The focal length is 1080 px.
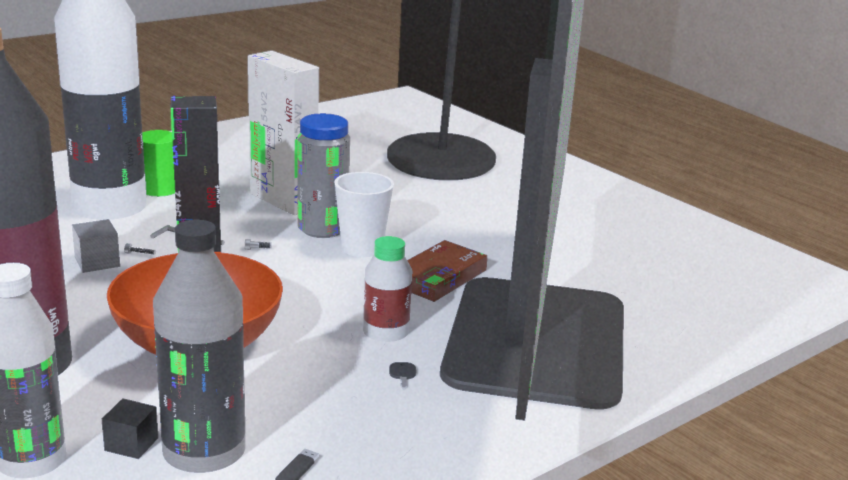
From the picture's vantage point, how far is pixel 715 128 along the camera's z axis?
181.26 inches

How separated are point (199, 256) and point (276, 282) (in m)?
0.249

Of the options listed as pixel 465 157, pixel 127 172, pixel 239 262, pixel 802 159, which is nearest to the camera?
pixel 239 262

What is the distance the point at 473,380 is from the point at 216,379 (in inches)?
10.23

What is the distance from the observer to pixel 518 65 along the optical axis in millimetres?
2865

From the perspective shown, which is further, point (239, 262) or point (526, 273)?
point (239, 262)

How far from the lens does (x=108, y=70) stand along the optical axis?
1213 mm

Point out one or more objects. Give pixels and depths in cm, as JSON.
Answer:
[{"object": "plug", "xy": [298, 465], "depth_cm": 86.5}, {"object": "cube", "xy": [130, 428], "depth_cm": 86.2}]

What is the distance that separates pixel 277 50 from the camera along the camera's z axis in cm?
535.1

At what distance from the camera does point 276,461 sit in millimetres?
880

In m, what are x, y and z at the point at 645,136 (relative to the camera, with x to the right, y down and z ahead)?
(0.916, -0.428, 4.462)

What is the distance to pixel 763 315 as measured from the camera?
45.40 inches

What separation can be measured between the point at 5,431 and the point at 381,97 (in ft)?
3.441

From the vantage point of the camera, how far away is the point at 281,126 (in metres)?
1.292

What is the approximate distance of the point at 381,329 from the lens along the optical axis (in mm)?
1057

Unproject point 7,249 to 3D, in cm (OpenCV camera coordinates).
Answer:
(-34.7, 0.8, 90.0)

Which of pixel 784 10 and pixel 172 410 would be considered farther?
pixel 784 10

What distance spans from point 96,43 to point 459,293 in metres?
0.488
